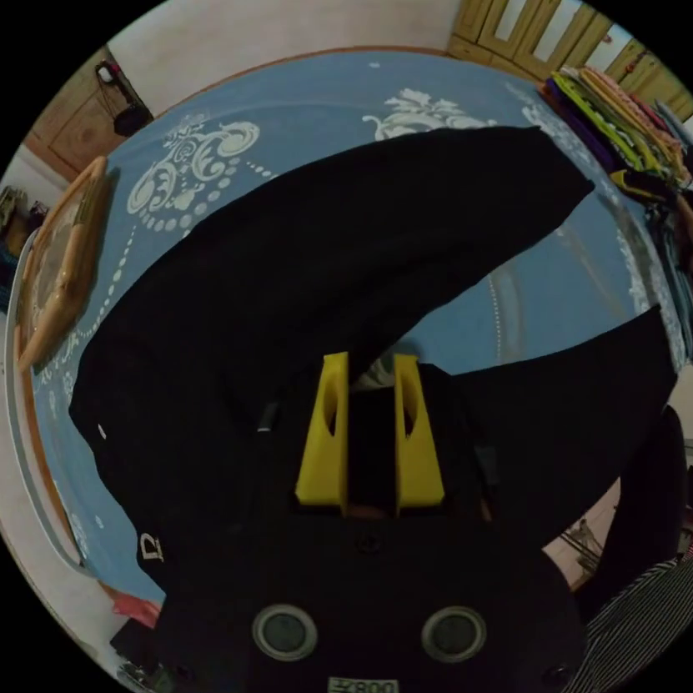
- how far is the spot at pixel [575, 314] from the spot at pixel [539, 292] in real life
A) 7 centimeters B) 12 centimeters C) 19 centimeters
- A
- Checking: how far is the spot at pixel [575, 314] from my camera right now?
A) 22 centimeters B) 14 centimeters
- A
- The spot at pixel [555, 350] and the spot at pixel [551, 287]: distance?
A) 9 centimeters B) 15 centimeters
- A
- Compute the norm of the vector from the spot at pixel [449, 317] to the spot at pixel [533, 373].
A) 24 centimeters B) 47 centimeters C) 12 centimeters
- C
